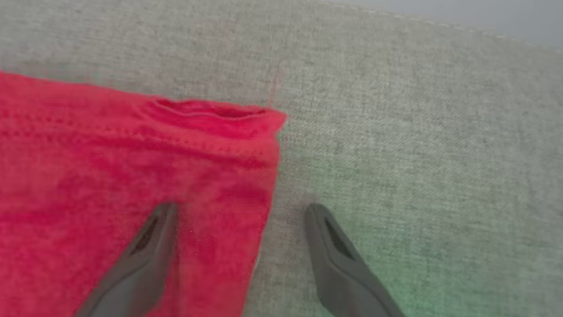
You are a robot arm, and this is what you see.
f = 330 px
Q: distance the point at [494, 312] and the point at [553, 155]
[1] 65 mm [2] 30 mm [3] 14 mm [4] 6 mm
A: 1
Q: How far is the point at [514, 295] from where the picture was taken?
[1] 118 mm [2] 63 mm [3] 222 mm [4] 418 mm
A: 1
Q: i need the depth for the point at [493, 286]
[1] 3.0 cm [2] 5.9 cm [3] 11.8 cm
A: 3
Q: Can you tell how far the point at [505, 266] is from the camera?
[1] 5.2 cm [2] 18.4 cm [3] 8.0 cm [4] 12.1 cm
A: 4
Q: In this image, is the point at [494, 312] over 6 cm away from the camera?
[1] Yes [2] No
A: 1
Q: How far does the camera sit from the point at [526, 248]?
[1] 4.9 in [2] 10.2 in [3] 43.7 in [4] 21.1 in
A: 1
